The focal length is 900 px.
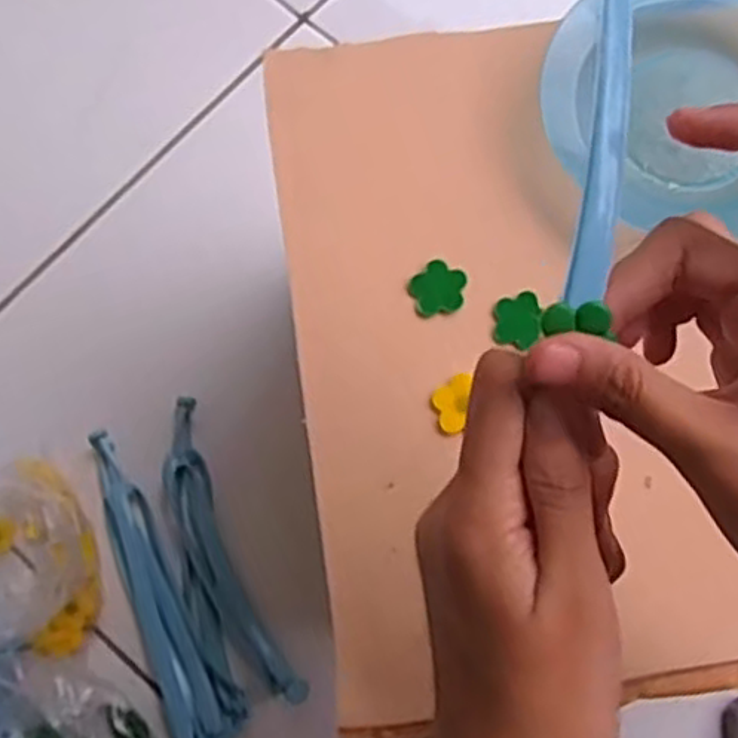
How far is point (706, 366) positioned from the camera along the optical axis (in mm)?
255

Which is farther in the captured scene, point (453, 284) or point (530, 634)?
point (453, 284)

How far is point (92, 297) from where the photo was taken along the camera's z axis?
2.234 ft

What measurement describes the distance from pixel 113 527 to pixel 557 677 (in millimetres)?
436

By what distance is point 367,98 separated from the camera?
390mm

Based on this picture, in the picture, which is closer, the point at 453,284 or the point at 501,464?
the point at 501,464

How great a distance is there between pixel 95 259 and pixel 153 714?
0.303 m

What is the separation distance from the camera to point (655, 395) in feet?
0.694

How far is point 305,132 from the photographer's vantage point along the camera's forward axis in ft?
1.279

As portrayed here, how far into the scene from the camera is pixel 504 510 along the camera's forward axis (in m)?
0.232

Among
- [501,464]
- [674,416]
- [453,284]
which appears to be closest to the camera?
[674,416]

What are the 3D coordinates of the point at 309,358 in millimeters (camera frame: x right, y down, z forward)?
(-21, -6, 373)

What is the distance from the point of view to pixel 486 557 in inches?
9.04

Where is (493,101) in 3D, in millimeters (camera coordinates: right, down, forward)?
(54, -116, 375)

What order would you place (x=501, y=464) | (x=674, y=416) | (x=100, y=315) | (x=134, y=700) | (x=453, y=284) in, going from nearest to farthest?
(x=674, y=416) → (x=501, y=464) → (x=453, y=284) → (x=134, y=700) → (x=100, y=315)

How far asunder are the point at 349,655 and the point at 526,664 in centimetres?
13.8

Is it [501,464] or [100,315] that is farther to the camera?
[100,315]

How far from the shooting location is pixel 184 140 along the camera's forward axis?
0.676 metres

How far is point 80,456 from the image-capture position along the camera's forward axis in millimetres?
642

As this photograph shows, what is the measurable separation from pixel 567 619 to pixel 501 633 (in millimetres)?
16

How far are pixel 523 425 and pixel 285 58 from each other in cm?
24.1

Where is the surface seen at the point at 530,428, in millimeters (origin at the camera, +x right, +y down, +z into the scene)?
(43, 15, 232)
